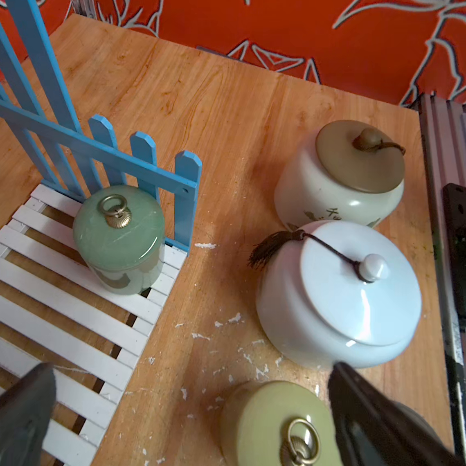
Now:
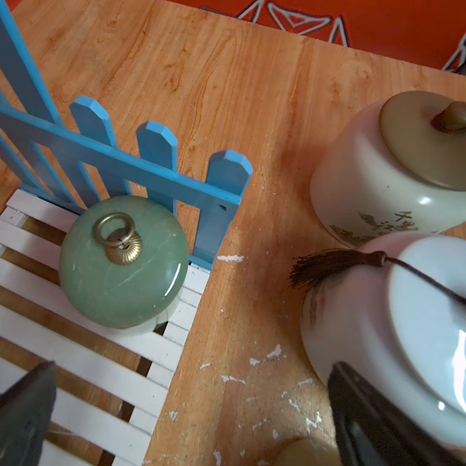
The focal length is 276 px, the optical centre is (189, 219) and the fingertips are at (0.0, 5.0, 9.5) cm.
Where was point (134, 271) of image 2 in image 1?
[125, 233]
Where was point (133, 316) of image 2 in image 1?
[123, 264]
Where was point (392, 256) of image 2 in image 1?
[307, 232]
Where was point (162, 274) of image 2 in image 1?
[144, 236]
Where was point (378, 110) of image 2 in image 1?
[316, 133]
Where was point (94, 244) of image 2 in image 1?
[98, 214]
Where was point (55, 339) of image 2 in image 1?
[64, 296]
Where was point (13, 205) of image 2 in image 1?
[35, 196]
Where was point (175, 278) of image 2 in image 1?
[155, 241]
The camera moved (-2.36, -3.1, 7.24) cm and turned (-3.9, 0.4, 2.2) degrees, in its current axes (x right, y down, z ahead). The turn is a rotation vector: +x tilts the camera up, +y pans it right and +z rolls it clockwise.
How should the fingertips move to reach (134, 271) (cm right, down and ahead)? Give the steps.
Match in image 1: (125, 233)
Lens distortion: small
Without the rotation = (125, 233) rotated by (3.9, -0.4, -2.2) degrees = (123, 217)
Disparity in y = 217 - 271 = -54 px
Pixels from centre = 217 - 219 = -2 px
Depth = (focal length * move down - pixels from centre * move ahead) / disparity = (276 * (-3.1) - (-2) * 7.24) / (-54) = (-855.6 - (-14.48)) / (-54) = -841.12 / (-54) = 15.6 cm
Right of the camera = (x - centre x) * depth / focal length = (134 - 189) * 15.6 / 276 = -3.1 cm
Down from the camera = (y - centre y) * depth / focal length = (271 - 219) * 15.6 / 276 = 2.9 cm
Offset = (right, down, depth) - fingertips = (-3.1, 2.9, 15.6) - (0.0, 5.0, 9.5) = (-3.1, -2.1, 6.1) cm
Between the fingers? no
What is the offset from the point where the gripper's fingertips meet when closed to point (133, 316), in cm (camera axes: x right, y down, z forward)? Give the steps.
Match in image 1: (123, 264)
Lens distortion: small
Without the rotation = (123, 264) rotated by (3.9, -0.4, -2.2) degrees = (123, 247)
Disparity in y = 247 - 316 = -69 px
Pixels from centre = 247 - 219 = 28 px
Depth = (focal length * move down - pixels from centre * move ahead) / disparity = (276 * (-3.1) - 28 * 7.24) / (-69) = (-855.6 - 202.72) / (-69) = -1058.32 / (-69) = 15.3 cm
Right of the camera ~ -3.1 cm
Down from the camera ~ 5.1 cm
Offset = (right, down, depth) - fingertips = (-3.1, 5.1, 15.3) - (0.0, 5.0, 9.5) = (-3.1, 0.1, 5.8) cm
Between the fingers? no
